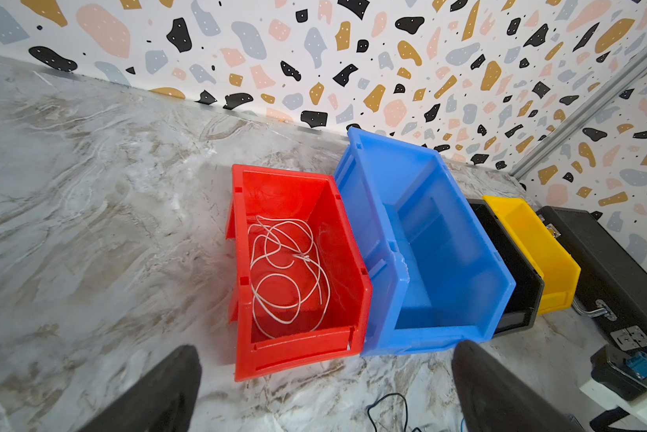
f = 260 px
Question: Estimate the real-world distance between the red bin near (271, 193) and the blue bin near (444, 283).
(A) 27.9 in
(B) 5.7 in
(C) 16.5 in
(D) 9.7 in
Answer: D

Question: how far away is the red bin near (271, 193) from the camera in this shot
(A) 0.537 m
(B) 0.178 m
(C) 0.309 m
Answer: C

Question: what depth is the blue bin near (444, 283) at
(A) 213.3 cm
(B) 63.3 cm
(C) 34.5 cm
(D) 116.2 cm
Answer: C

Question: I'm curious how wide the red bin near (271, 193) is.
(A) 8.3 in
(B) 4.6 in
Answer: B

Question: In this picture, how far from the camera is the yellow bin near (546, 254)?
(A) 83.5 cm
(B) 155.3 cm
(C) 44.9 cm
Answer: C

